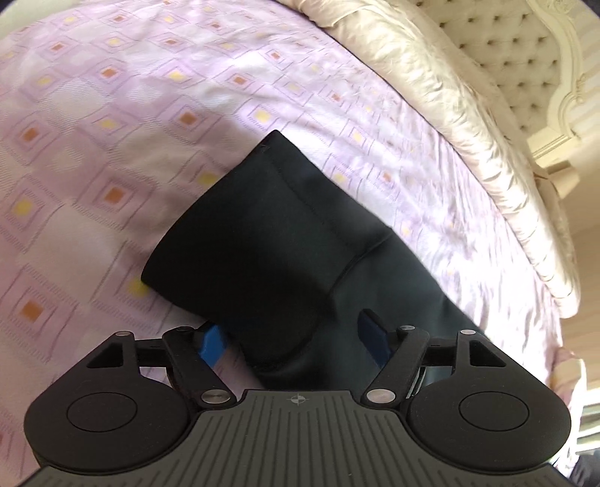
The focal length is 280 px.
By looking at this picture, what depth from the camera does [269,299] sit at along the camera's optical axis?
145 millimetres

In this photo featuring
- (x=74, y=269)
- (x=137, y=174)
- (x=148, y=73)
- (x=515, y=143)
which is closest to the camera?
(x=74, y=269)

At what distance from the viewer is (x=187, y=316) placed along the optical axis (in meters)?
0.133

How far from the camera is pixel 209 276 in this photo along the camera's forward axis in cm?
13.5

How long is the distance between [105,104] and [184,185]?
0.099 meters

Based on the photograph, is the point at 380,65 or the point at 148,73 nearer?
the point at 148,73

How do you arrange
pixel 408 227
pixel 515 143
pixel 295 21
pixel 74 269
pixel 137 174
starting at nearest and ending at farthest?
1. pixel 74 269
2. pixel 137 174
3. pixel 408 227
4. pixel 295 21
5. pixel 515 143

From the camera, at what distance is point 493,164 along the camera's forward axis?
0.475m

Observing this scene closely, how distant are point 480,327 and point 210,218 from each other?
358mm

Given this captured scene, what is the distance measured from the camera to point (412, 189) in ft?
1.037

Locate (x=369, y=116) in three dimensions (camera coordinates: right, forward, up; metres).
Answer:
(0.095, 0.333, 0.176)

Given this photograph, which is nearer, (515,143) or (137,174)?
(137,174)

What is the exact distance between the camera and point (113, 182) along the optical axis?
139 millimetres

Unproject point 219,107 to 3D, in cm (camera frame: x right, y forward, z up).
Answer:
(-6.5, 20.3, 11.7)

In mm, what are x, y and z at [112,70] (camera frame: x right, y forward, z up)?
(-157, 160, 151)

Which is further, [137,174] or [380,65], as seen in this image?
[380,65]

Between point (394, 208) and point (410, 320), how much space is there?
0.396 feet

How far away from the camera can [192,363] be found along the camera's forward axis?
75 millimetres

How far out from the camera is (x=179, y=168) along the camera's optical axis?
0.167 meters

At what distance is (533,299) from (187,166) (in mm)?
851

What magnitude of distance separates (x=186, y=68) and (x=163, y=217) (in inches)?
6.14

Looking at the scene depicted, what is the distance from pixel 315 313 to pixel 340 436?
0.105 m

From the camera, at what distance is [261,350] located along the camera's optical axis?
137 mm
